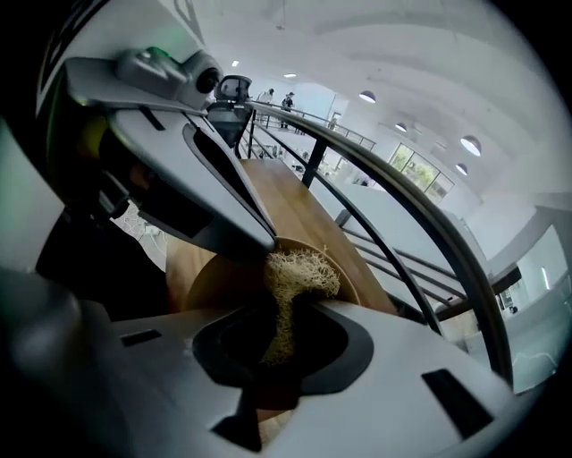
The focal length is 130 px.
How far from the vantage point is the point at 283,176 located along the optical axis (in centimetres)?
70.1

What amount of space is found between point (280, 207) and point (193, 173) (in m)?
0.48

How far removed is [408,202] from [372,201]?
5.703 feet

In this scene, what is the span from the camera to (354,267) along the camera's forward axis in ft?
1.39

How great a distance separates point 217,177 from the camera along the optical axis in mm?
63

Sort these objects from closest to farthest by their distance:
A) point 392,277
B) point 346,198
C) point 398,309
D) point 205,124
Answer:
point 205,124 < point 346,198 < point 398,309 < point 392,277

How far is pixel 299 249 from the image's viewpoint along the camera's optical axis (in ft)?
0.35

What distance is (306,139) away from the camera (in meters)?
4.35

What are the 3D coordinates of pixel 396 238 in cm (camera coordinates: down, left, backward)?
(15.3, -150.1, -149.4)

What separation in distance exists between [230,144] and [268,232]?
1280 millimetres

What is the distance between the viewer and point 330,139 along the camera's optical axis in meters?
0.55

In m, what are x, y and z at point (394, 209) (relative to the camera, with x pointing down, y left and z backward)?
(-0.231, -1.477, -1.500)

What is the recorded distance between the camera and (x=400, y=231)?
56.53 inches

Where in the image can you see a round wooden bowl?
(209,282)

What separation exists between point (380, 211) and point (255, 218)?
2.12 metres

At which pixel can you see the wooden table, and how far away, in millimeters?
[286, 209], 526 millimeters

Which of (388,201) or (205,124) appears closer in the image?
(205,124)

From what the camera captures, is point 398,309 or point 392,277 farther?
point 392,277

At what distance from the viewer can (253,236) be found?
0.239 feet
